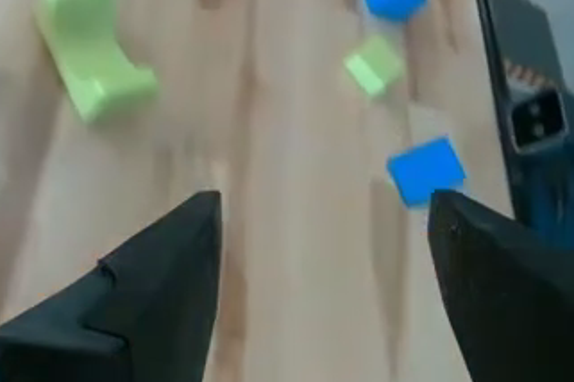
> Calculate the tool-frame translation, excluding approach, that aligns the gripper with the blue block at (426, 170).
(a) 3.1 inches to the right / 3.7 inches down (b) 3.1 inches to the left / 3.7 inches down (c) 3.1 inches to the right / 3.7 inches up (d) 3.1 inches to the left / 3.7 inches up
a
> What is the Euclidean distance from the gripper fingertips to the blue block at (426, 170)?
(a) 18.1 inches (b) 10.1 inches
b
